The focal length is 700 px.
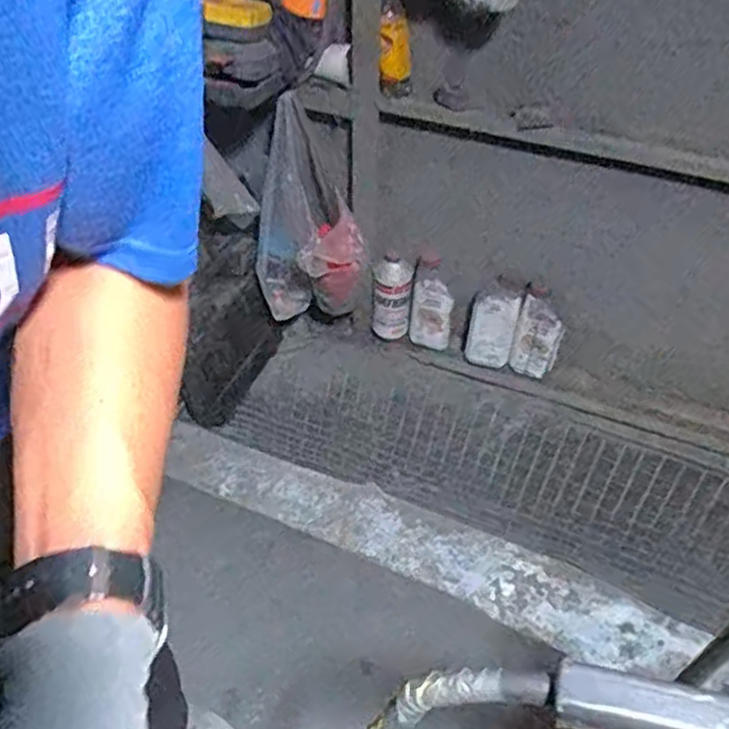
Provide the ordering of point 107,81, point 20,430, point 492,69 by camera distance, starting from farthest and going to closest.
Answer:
point 492,69 > point 20,430 > point 107,81

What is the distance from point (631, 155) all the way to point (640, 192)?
9.6 cm

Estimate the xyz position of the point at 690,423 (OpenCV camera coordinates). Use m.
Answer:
(0.660, 0.120, 1.415)

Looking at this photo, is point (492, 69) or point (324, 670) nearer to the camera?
point (324, 670)

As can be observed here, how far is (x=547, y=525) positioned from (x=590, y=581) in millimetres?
125

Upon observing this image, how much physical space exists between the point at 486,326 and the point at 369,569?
51.7cm

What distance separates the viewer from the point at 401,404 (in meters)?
1.482

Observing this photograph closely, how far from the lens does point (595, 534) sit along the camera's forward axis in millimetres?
1303

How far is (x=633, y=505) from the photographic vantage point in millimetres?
1332

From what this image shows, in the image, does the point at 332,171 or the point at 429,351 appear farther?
the point at 429,351

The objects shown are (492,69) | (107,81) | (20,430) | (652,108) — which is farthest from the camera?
(492,69)

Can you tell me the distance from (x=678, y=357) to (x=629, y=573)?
0.519 metres

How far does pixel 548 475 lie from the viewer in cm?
137.3

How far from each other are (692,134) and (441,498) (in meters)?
0.757

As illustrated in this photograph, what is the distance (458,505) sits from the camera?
1.341 meters

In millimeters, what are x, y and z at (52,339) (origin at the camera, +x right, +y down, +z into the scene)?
(-148, -12, 332)

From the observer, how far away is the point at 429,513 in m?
1.327

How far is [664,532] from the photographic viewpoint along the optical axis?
130.4 cm

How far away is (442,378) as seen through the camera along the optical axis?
4.931ft

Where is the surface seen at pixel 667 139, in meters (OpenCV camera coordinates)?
(0.467, -0.346, 1.079)

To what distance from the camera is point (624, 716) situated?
0.387m

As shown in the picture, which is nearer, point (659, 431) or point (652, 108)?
point (652, 108)

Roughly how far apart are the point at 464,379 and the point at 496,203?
388mm
